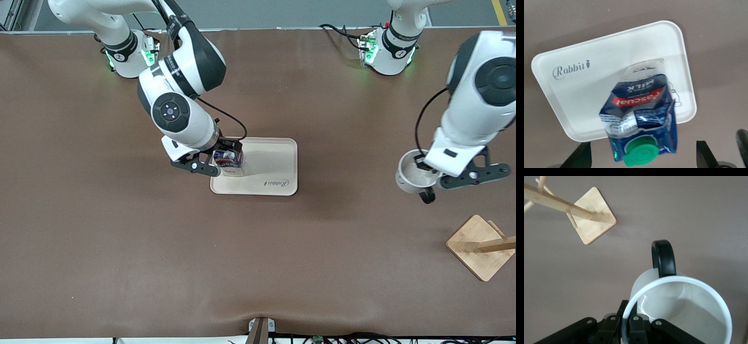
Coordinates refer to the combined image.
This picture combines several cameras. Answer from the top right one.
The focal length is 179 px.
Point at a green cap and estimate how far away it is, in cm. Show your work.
Position in the image: (639, 153)
Opposite edges: (623, 160), (656, 144)
Apparent size = √((656 − 623)² + (160 − 144)²) = 37 px
Actual size ≈ 3.5 cm
Distance = focal length × actual size / apparent size = 179 × 3.5 / 37 = 16.9 cm
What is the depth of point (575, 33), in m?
0.339
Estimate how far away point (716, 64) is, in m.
0.351
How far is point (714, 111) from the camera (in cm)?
39.0
